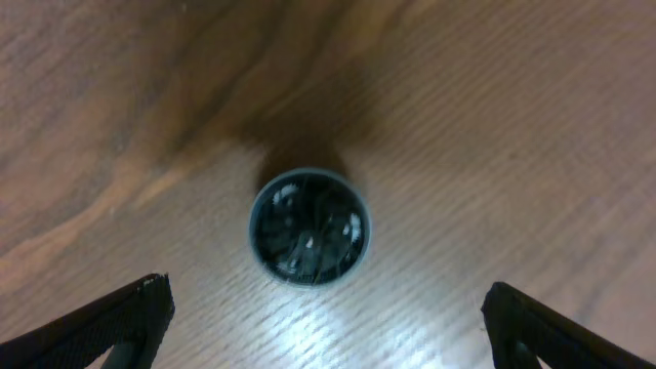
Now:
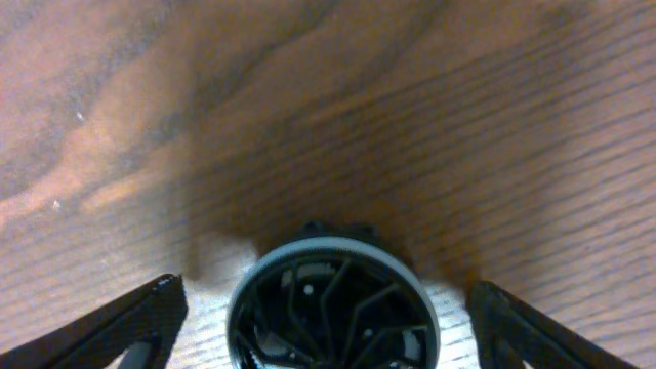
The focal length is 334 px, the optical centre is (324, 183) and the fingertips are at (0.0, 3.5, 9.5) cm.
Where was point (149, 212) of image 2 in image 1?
[178, 199]
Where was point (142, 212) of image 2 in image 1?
[174, 200]
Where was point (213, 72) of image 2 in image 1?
[203, 101]
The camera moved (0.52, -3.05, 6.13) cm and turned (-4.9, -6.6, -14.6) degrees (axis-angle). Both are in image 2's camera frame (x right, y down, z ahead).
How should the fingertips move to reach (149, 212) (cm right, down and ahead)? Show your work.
In image 1: (178, 199)
Lens distortion: small
Corrected for the turn = (178, 199) rotated by (4.9, 6.6, 14.6) degrees = (225, 139)
Disparity in x = 225 - 149 = 76 px
Pixels from centre = 225 - 324 = -99 px
Depth = (focal length * move right - pixels from centre * move ahead) / disparity = (334 * 0.52 - (-99) * 6.13) / 76 = (173.68 - (-606.87)) / 76 = 780.55 / 76 = 10.3 cm
Right of the camera = (x - centre x) * depth / focal length = (149 - 324) * 10.3 / 334 = -5.4 cm
Down from the camera = (y - centre y) * depth / focal length = (212 - 183) * 10.3 / 334 = 0.9 cm
From the fingertips = (right, down, depth) - fingertips = (-5.4, 0.9, 10.3) - (0.0, 3.5, 9.5) = (-5.4, -2.6, 0.8) cm
Between the fingers? no
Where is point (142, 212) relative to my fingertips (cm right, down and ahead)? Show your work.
In image 1: (174, 200)
Lens distortion: small
Corrected for the turn = (174, 200) rotated by (4.9, 6.6, 14.6) degrees = (221, 139)
Disparity in x = 221 - 142 = 79 px
Pixels from centre = 221 - 324 = -103 px
Depth = (focal length * move right - pixels from centre * move ahead) / disparity = (334 * 0.52 - (-103) * 6.13) / 79 = (173.68 - (-631.39)) / 79 = 805.07 / 79 = 10.2 cm
Right of the camera = (x - centre x) * depth / focal length = (142 - 324) * 10.2 / 334 = -5.6 cm
Down from the camera = (y - centre y) * depth / focal length = (212 - 183) * 10.2 / 334 = 0.9 cm
From the fingertips = (right, down, depth) - fingertips = (-5.6, 0.9, 10.2) - (0.0, 3.5, 9.5) = (-5.6, -2.6, 0.7) cm
Between the fingers? no
